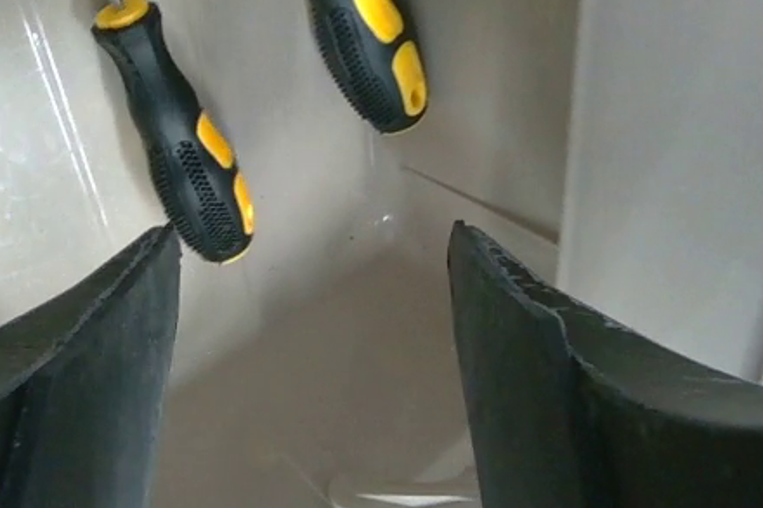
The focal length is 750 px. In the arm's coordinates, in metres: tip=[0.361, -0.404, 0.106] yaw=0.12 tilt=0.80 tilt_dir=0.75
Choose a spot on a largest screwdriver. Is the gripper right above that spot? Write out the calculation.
Largest screwdriver: pixel (191, 158)
Where the gripper would land: (133, 127)
Offset right in the picture ≈ 0.012 m
Offset up in the picture ≈ -0.009 m
Picture right, in the arm's axes = (cos(yaw), sin(yaw)) = (cos(0.12), sin(0.12)) = (0.993, 0.120)
Picture up, in the arm's axes = (-sin(yaw), cos(yaw)) = (-0.120, 0.993)
Move = offset right · picture right + offset up · picture up = 0.012 · (0.993, 0.120) + (-0.009) · (-0.120, 0.993) = (0.013, -0.007) m
Goal = tip + move = (0.361, -0.404) + (0.013, -0.007) = (0.374, -0.411) m
Length of the move = √(0.013² + (-0.007)²) = 0.015 m
Lined up (within 0.02 m)? 0.015 < 0.02, so yes
